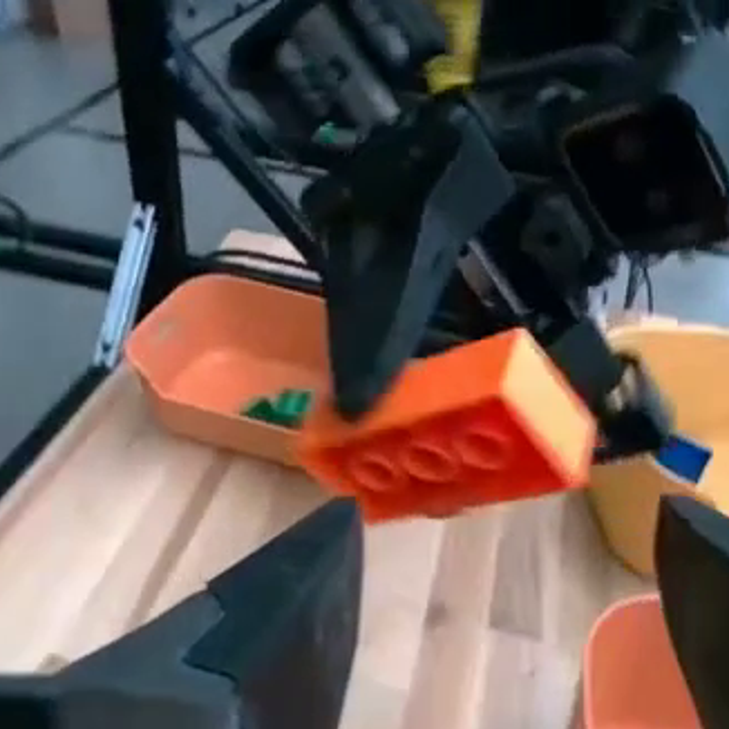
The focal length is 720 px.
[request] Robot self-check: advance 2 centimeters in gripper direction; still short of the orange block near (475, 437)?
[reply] yes
